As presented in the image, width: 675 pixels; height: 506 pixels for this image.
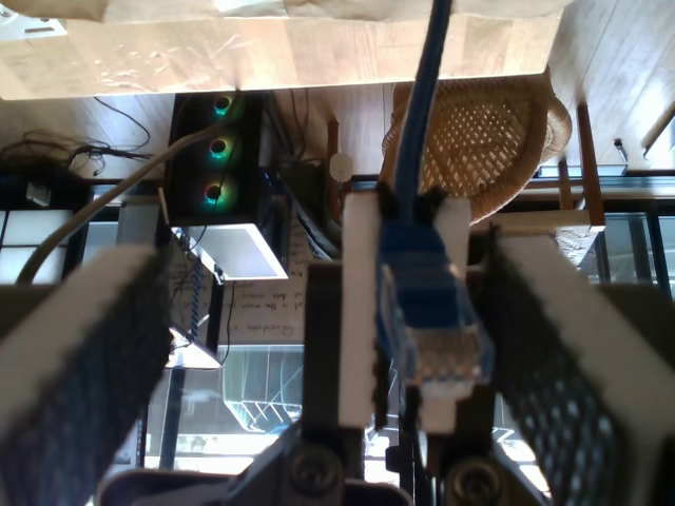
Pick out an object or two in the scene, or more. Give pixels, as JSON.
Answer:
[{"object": "cable", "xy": [422, 137]}]

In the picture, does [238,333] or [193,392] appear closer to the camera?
[238,333]

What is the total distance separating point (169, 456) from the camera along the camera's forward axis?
7.825 ft

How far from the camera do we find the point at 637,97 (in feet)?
6.323

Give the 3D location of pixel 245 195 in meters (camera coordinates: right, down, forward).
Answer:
(-0.232, -0.159, 1.656)

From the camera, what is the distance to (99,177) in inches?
94.02

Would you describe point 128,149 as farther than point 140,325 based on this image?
Yes

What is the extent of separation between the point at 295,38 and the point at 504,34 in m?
0.193

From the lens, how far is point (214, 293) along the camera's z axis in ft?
7.144

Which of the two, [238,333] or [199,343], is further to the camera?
[238,333]

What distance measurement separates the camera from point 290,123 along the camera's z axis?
6.799 ft

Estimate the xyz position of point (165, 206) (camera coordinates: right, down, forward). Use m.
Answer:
(-0.432, -0.130, 1.637)

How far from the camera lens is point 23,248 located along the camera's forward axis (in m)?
2.341

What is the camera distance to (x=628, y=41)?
1682 millimetres

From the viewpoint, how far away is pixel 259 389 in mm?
2685

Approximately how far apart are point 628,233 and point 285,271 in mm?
1516

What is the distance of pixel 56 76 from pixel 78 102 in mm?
1397

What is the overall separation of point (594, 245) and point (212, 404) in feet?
5.580
